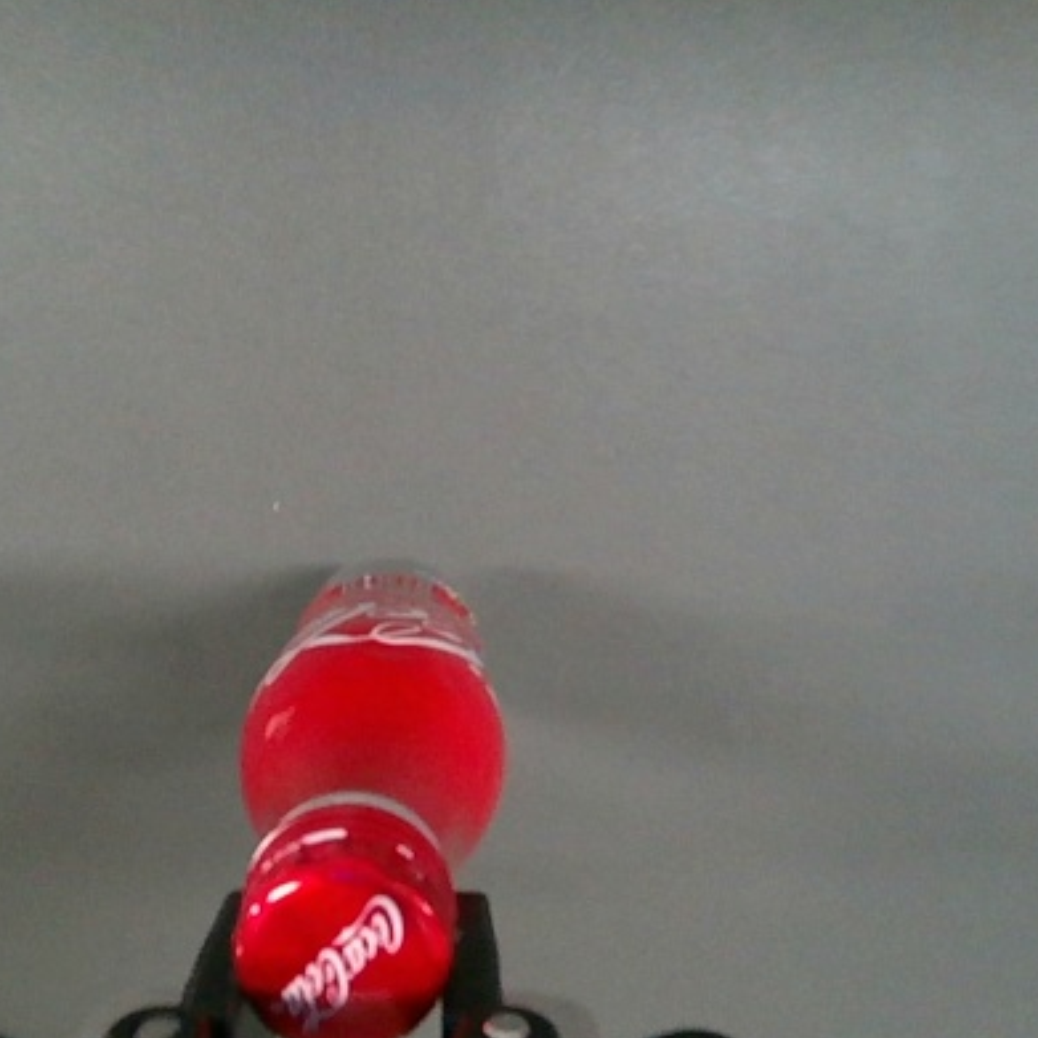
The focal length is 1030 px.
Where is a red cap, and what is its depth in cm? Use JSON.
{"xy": [346, 930], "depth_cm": 12.2}
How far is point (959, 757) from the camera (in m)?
0.384
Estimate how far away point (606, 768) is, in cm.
38.3
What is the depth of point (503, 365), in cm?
34.7
